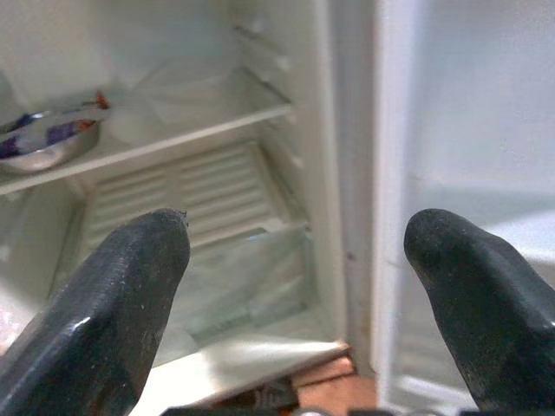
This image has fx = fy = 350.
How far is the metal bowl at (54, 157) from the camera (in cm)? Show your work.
Physical size ~ 2.1 cm
Edge pixels: (50, 145), (57, 165)
Apparent size = sqrt((57 - 50)**2 + (165 - 145)**2) = 21 px
Depth = focal length * physical size / apparent size = 350 * 2.1 / 21 = 35.0 cm
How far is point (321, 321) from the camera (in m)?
0.629
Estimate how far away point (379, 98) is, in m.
0.221
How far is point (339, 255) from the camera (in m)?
0.451
